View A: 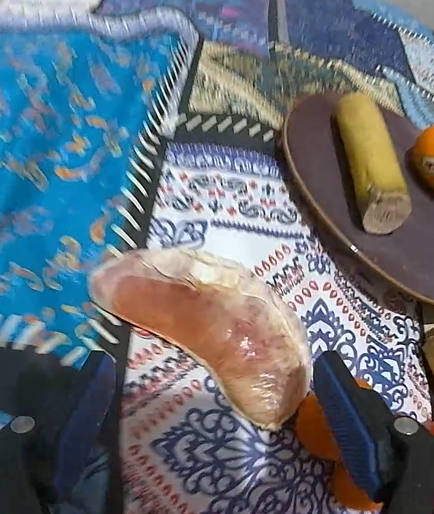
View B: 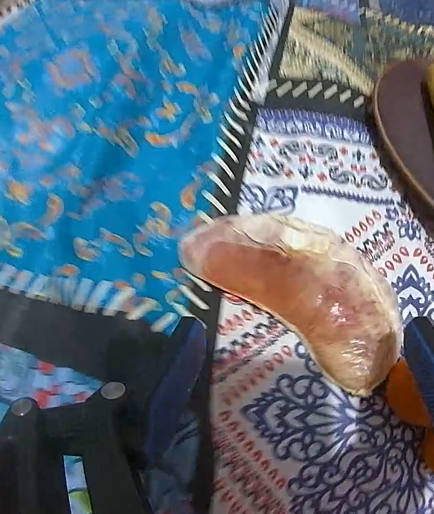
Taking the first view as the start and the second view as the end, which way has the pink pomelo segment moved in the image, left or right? Right.
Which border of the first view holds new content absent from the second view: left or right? Right.
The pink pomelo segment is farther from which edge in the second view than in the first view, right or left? Left.
